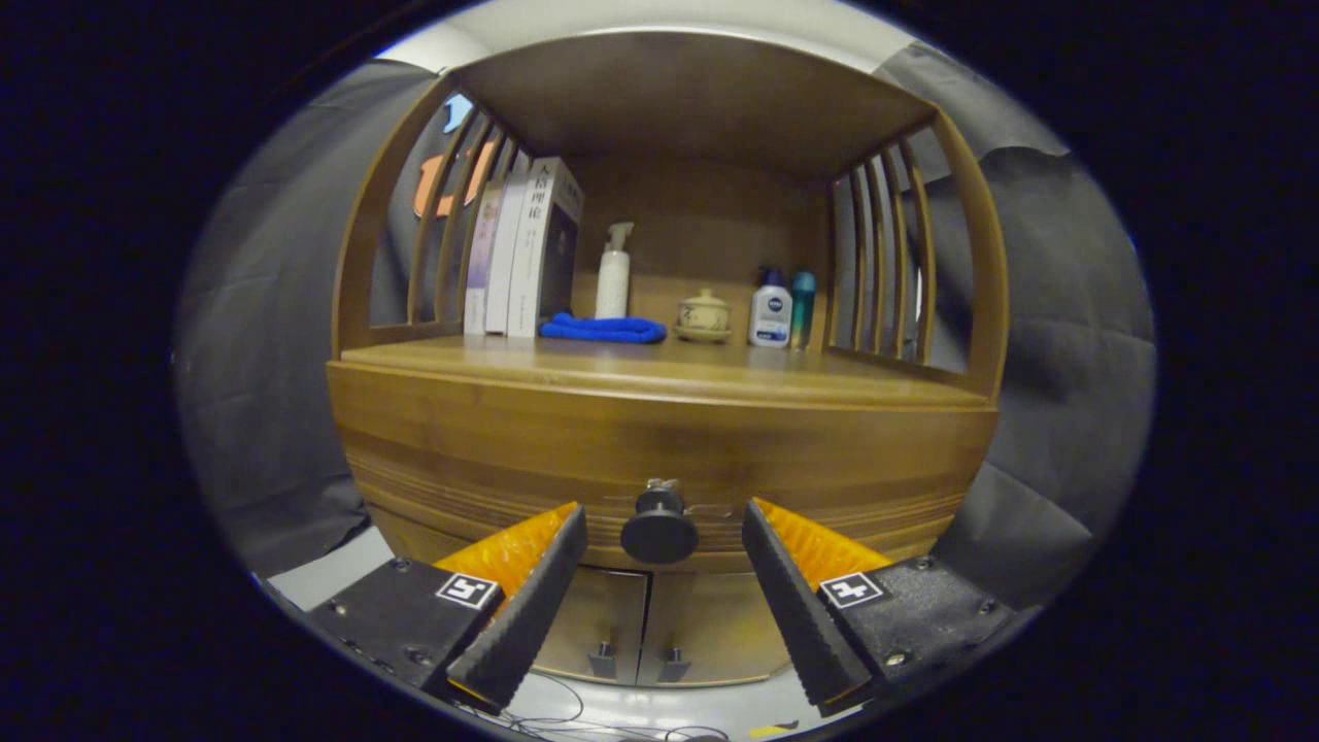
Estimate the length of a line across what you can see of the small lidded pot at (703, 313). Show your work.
Real size: about 7.6 cm
Edge pixels: (677, 312), (730, 318)
Size in the image = sqrt((730 - 677)^2 + (318 - 312)^2) = 53 px
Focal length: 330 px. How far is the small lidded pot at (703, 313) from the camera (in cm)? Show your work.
Distance = focal length * real size / size in the image = 330 * 7.6 / 53 = 47.3 cm
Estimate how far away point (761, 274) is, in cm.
51.3
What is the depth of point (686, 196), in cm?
48.6
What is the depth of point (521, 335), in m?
0.371
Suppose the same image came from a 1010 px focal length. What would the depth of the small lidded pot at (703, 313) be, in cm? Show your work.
Distance = focal length * real size / size in the image = 1010 * 7.6 / 53 = 144.8 cm
